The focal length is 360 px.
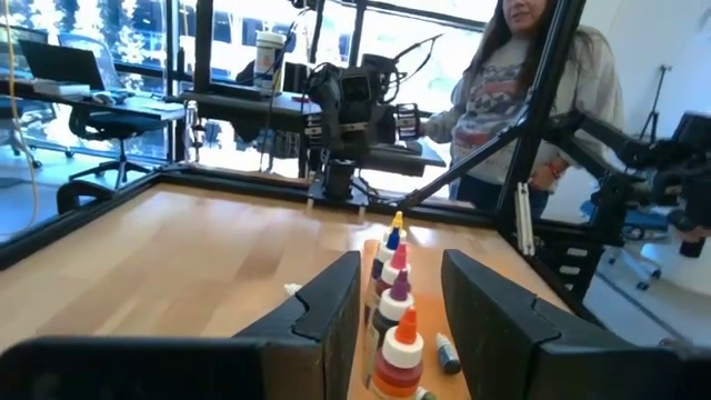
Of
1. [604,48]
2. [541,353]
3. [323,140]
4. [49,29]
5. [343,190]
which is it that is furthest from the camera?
[49,29]

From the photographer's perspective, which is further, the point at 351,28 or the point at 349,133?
the point at 351,28

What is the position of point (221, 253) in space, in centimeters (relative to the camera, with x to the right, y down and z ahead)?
(-19.4, 7.1, 50.8)

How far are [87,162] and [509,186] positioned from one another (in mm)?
3667

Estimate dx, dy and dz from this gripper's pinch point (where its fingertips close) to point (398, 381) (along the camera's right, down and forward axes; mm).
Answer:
(17, 104, 138)

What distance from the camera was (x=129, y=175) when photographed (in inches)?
110.80

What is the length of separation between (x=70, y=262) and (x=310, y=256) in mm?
297

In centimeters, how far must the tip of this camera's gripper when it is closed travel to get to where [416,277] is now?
44.3

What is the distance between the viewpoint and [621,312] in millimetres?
2312

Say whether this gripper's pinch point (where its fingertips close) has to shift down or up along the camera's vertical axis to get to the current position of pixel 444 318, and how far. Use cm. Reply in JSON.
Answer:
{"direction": "down", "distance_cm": 12.4}

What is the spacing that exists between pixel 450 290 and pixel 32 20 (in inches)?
170.16

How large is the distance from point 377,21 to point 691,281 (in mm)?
3313

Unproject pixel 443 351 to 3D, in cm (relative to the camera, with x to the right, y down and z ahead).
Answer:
(8.8, 15.3, 37.1)

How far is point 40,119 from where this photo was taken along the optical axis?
3094 mm

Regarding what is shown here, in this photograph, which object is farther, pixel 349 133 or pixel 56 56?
pixel 56 56

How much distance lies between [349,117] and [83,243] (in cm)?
40.5

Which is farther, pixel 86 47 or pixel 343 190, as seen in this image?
pixel 86 47

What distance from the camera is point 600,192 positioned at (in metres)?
0.79

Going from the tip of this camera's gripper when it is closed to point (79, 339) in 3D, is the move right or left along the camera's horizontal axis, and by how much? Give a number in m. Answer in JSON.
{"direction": "left", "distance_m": 0.038}

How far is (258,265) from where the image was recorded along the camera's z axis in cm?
49.5

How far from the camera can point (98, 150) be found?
3.20 m

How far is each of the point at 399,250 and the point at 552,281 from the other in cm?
37.3

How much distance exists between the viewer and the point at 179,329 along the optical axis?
35.4 centimetres

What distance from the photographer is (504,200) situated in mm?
758

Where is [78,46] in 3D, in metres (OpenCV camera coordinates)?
(-1.483, -0.834, 1.880)

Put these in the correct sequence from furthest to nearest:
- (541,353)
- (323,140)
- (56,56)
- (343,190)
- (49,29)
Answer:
(49,29)
(56,56)
(343,190)
(323,140)
(541,353)

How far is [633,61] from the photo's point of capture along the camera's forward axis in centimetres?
297.5
